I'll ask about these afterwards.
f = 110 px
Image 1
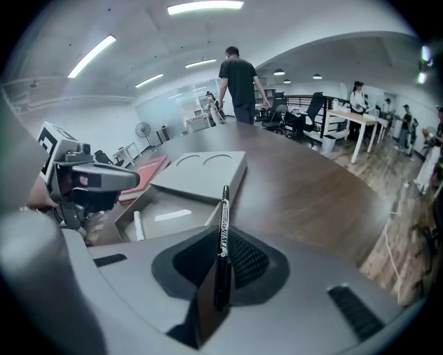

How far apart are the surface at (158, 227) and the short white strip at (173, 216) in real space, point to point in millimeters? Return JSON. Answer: {"value_mm": 43}
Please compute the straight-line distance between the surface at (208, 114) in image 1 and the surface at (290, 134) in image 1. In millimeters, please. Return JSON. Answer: {"value_mm": 3635}
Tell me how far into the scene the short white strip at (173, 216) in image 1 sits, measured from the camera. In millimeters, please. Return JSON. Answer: {"value_mm": 217}
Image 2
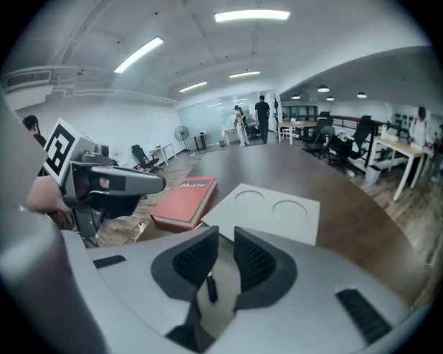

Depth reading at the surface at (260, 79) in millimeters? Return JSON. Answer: {"value_mm": 3731}
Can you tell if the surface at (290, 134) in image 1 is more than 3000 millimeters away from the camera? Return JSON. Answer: {"value": false}
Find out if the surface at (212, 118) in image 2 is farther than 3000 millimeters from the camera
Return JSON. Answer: {"value": true}
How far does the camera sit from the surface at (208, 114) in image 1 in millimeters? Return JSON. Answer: {"value_mm": 4280}
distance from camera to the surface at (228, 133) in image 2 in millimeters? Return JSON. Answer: {"value_mm": 4946}
